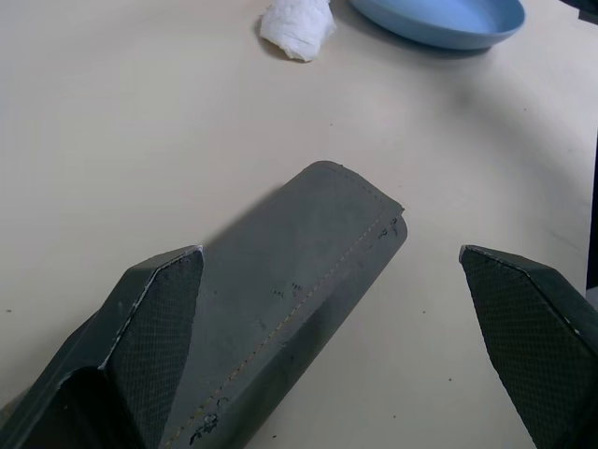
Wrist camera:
point [372, 232] z-depth:
13.6 centimetres.
point [374, 293] depth:
15.3 centimetres.
relative depth point [213, 210] wrt point [206, 395]:
7.8 centimetres.
closer: point [309, 66] or point [343, 342]:
Point [343, 342].
estimated 3D distance, point [213, 210] to point [206, 395]:
9.4 centimetres.
point [541, 397] z-depth:
6.8 centimetres.
d(point [309, 66], point [372, 232]):
15.9 centimetres.
